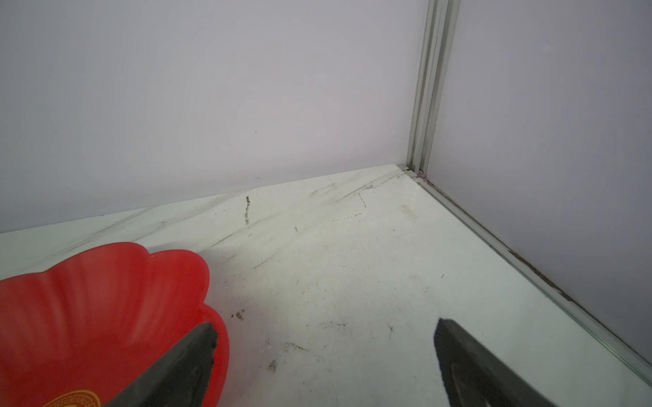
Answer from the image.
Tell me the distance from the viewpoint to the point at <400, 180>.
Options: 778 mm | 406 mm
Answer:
406 mm
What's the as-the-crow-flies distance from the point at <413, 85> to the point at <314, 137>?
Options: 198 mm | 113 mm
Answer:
198 mm
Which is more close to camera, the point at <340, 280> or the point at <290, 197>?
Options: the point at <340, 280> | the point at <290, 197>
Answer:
the point at <340, 280>
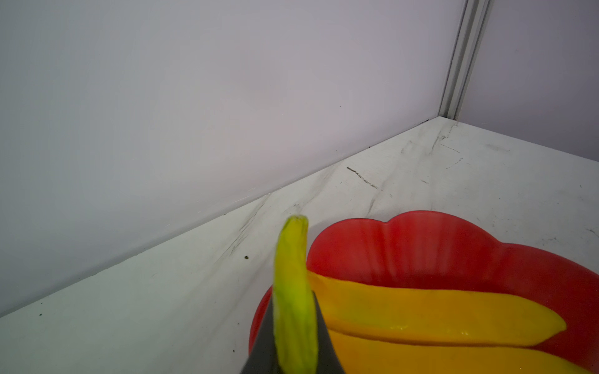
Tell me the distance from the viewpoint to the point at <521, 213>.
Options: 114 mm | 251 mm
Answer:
251 mm
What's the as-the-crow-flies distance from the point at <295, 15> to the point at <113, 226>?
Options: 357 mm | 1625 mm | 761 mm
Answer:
357 mm
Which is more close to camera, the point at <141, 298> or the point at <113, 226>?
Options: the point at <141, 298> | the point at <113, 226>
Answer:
the point at <141, 298>
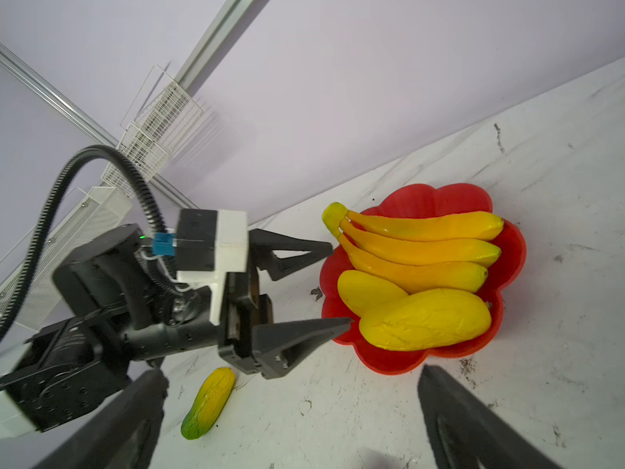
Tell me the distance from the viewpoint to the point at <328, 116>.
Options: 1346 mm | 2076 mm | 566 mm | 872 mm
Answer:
566 mm
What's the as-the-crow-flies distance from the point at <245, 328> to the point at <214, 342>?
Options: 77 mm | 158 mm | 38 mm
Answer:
38 mm
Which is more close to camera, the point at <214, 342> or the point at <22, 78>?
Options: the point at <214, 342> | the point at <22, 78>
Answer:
the point at <214, 342>
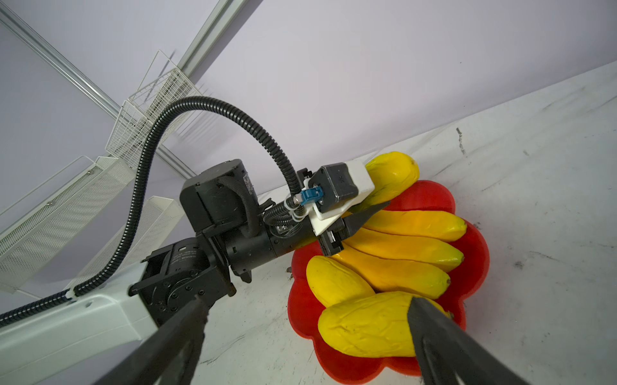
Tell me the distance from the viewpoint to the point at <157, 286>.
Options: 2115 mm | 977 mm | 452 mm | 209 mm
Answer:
209 mm
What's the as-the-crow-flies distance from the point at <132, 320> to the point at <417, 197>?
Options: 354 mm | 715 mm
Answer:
354 mm
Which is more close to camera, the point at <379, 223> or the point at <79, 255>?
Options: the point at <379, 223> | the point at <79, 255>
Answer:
the point at <379, 223>
